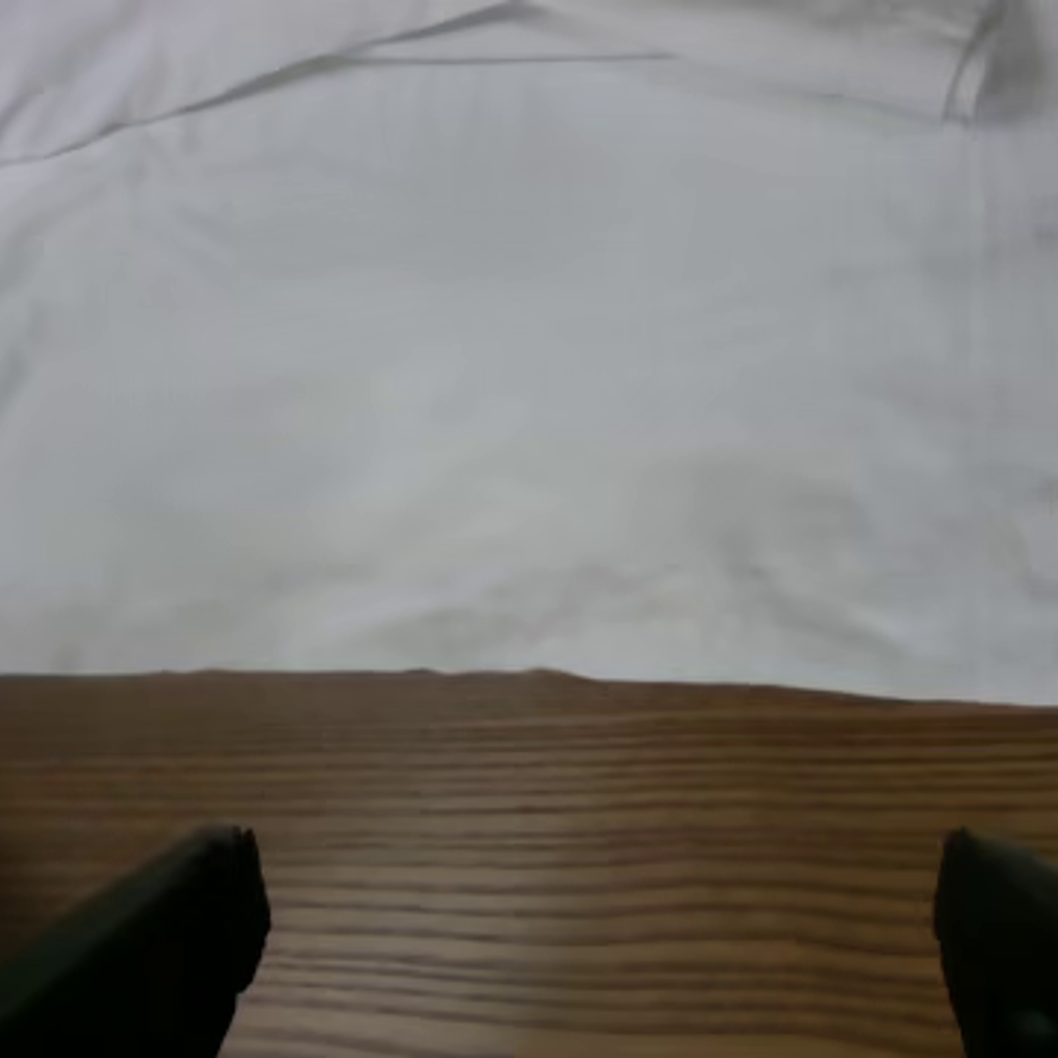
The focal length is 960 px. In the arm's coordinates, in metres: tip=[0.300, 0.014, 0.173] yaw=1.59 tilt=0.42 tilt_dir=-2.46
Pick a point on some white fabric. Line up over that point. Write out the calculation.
White fabric: at (468, 357)
Spot straight below the gripper: (774, 585)
Gap right in the picture ≈ -0.094 m
Gap up in the picture ≈ 0.066 m
Picture right, in the arm's axes = (cos(yaw), sin(yaw)) = (cos(1.59), sin(1.59)) = (-0.019, 1.000)
Picture up, in the arm's axes = (-sin(yaw), cos(yaw)) = (-1.000, -0.019)
Move = gap right × picture right + gap up × picture up = -0.094 × (-0.019, 1.000) + 0.066 × (-1.000, -0.019) = (-0.064, -0.095) m
Target = tip + move = (0.300, 0.014) + (-0.064, -0.095) = (0.236, -0.081) m
Distance to move = √((-0.064)² + (-0.095)²) = 0.115 m
Lined up before moving (within 0.02 m)? 0.115 ≥ 0.02, so no
